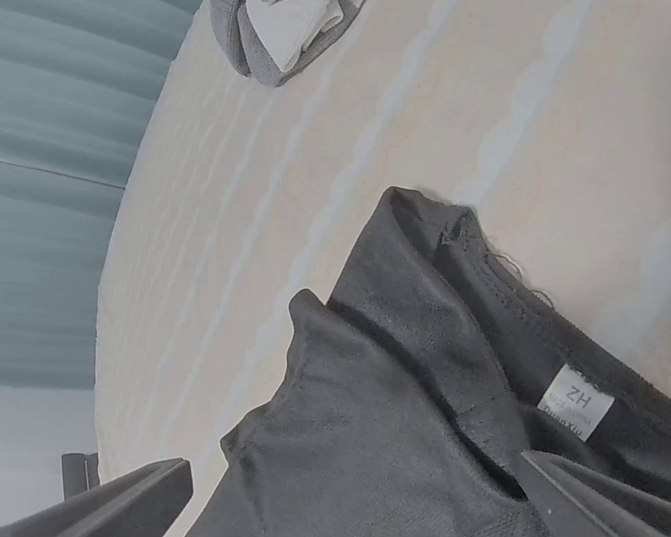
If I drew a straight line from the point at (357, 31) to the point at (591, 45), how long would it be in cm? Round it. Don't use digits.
Sixteen centimetres.
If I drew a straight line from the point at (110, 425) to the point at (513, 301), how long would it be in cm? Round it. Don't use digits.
Ninety-three centimetres.
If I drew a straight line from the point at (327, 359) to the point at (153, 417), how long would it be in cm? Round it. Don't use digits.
Forty centimetres.
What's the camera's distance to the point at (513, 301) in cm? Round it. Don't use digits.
Eleven centimetres.
